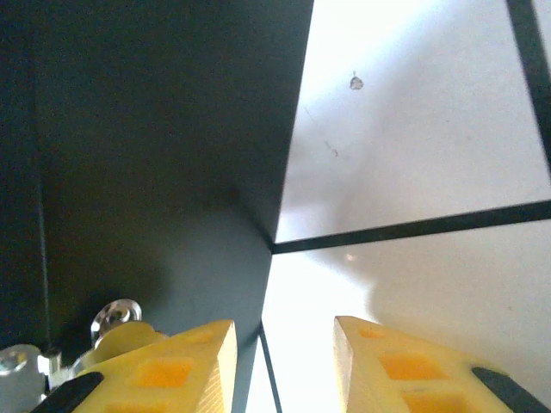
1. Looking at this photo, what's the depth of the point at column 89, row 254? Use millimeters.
Around 77 mm
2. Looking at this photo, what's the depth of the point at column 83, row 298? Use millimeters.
Around 79 mm
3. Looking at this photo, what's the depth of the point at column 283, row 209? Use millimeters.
Around 118 mm
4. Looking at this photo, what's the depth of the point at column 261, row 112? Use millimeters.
Around 100 mm
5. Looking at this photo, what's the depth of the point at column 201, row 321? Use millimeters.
Around 109 mm
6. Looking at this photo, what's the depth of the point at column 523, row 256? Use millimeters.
Around 72 mm
